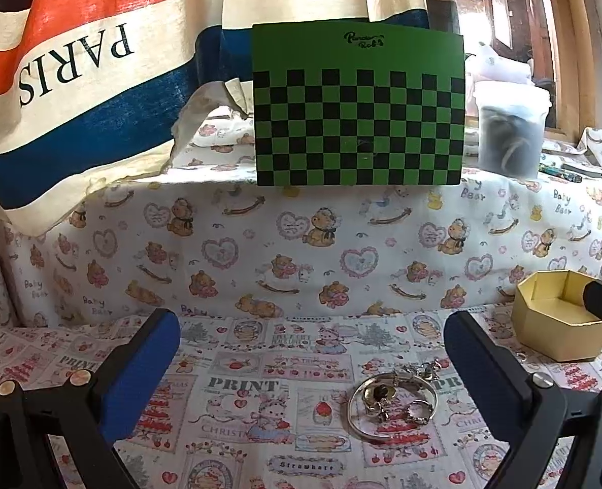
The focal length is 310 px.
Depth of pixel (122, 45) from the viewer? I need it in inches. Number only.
8.1
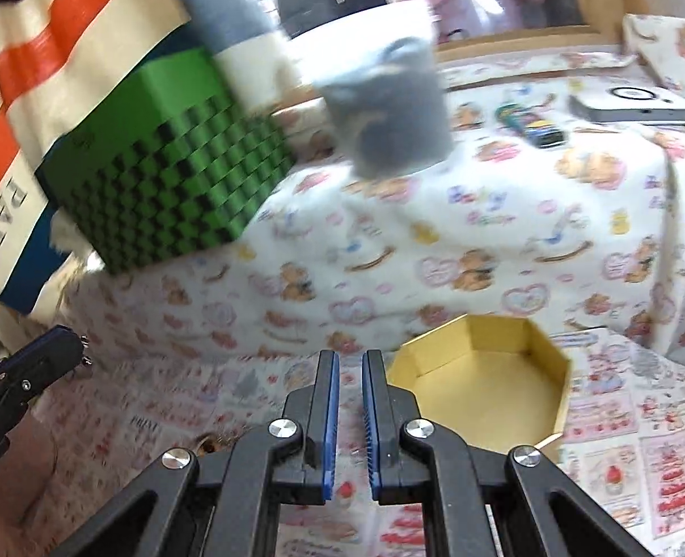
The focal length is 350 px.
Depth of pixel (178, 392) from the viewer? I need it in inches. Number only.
13.0
